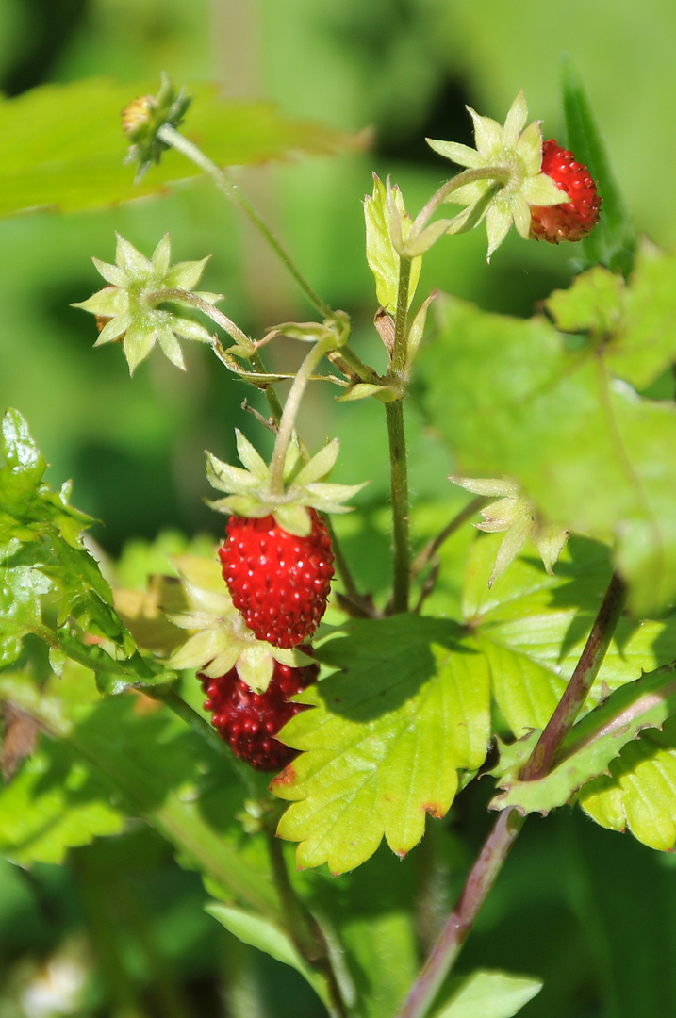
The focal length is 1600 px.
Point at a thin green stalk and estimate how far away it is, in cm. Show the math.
Location: (400, 447)
Edge pixels: (400, 609), (403, 257)
Apparent size = sqrt((403 - 400)**2 + (609 - 257)**2) = 352 px
True size ~ 3.3 cm
Distance from the camera = focal length * true size / apparent size = 1600 * 3.3 / 352 = 15.0 cm
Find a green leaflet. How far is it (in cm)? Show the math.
Location: (383, 738)
Edge pixels: (311, 864), (448, 622)
Apparent size = sqrt((448 - 311)**2 + (864 - 622)**2) = 278 px
True size ~ 2.7 cm
Distance from the camera = focal length * true size / apparent size = 1600 * 2.7 / 278 = 15.5 cm
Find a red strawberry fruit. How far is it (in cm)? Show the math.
Location: (278, 576)
Edge pixels: (256, 519), (301, 643)
Apparent size = sqrt((301 - 256)**2 + (643 - 519)**2) = 132 px
True size ~ 1.1 cm
Distance from the camera = focal length * true size / apparent size = 1600 * 1.1 / 132 = 13.3 cm
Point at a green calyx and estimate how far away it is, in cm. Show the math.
Location: (502, 170)
Edge pixels: (489, 257), (519, 92)
Apparent size = sqrt((519 - 489)**2 + (257 - 92)**2) = 168 px
True size ~ 1.5 cm
Distance from the camera = focal length * true size / apparent size = 1600 * 1.5 / 168 = 14.3 cm
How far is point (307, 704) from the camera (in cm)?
15.6
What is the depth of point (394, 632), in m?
0.159
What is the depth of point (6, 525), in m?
0.144
